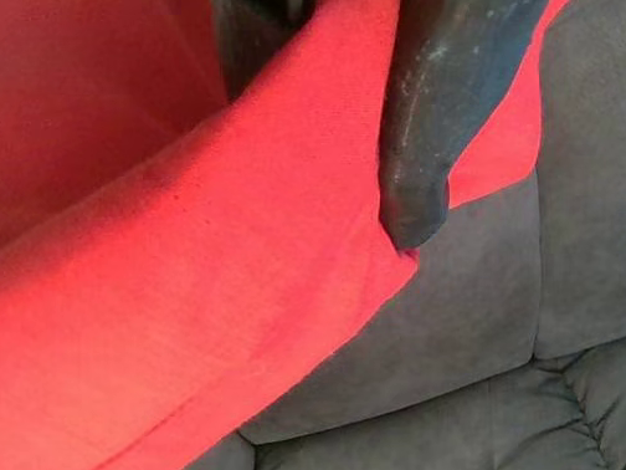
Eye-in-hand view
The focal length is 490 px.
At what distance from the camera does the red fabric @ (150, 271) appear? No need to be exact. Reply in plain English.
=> Maybe 6cm.
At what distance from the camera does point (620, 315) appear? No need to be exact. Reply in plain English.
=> Maybe 64cm.
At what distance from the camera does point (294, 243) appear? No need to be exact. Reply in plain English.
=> Maybe 6cm.
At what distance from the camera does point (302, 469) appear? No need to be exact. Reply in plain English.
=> Maybe 75cm.
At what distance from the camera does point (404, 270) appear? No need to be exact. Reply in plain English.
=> Maybe 9cm.
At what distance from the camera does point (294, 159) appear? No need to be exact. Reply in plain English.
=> Maybe 6cm.
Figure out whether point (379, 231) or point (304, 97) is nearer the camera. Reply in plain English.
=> Point (304, 97), it seems.
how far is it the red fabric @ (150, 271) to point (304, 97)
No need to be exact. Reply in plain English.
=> It comes to 3cm.
